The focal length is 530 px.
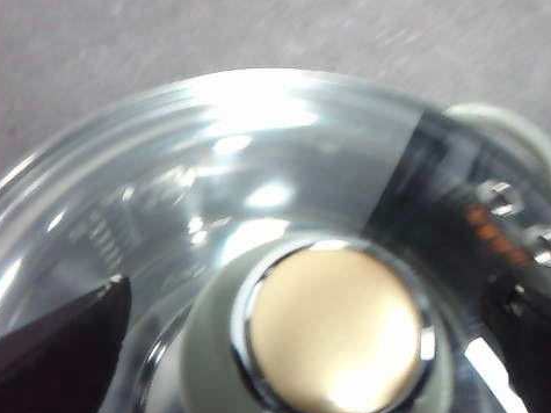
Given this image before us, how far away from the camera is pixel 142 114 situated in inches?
8.48

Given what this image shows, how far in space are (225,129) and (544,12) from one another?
1.284 feet

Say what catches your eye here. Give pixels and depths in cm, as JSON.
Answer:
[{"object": "knob", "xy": [332, 341], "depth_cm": 12.4}]

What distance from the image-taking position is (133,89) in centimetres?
38.5

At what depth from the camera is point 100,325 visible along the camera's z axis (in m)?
0.116

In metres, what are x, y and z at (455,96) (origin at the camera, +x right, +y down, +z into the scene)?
(0.143, -0.088, 0.410)

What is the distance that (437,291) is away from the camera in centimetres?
23.6

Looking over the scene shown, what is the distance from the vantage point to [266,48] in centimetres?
41.6

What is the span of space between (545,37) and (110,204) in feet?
1.370

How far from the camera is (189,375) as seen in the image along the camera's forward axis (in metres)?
0.142

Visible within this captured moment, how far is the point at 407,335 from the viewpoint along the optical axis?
0.410 ft

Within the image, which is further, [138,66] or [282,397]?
[138,66]

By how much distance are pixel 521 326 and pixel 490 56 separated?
1.245 ft

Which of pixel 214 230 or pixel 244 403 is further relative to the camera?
pixel 214 230

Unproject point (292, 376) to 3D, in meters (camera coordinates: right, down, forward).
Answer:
(0.004, 0.038, 0.120)

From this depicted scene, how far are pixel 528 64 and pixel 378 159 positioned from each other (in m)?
0.284

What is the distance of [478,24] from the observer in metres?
0.452

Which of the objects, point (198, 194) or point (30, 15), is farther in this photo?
point (30, 15)
